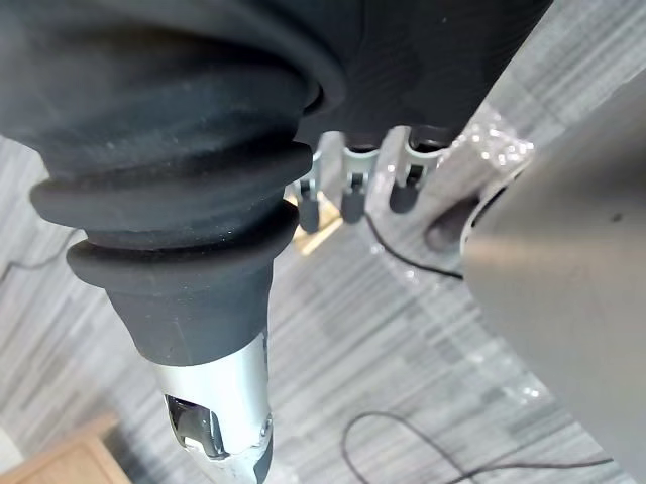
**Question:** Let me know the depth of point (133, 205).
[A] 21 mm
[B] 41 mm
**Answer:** [B]

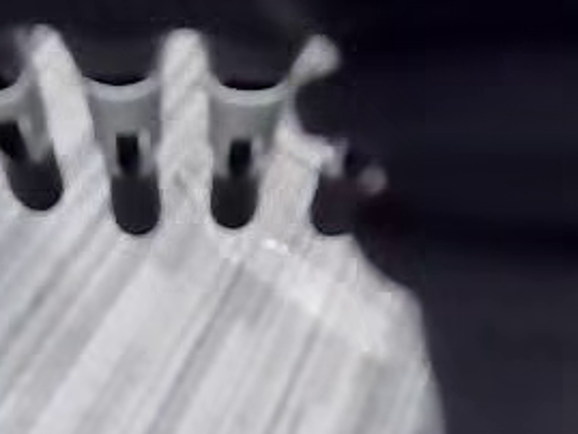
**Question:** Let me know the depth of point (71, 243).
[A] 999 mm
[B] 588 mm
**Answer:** [B]

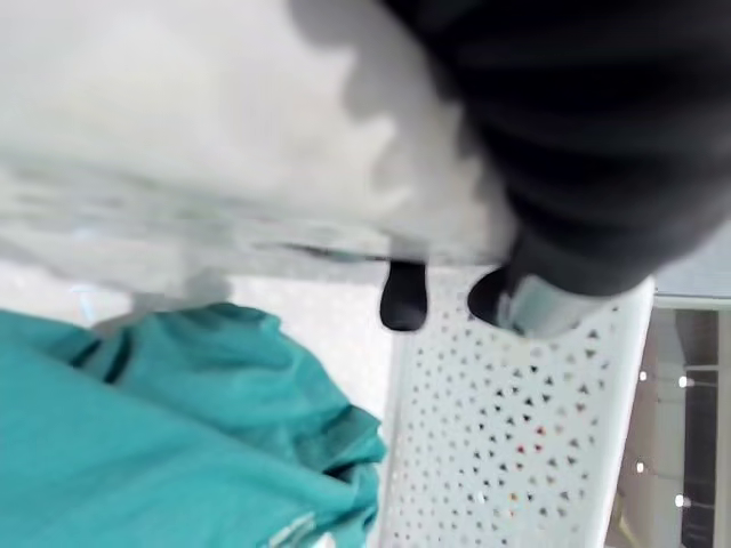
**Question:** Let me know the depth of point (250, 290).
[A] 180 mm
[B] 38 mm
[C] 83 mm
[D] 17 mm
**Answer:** [A]

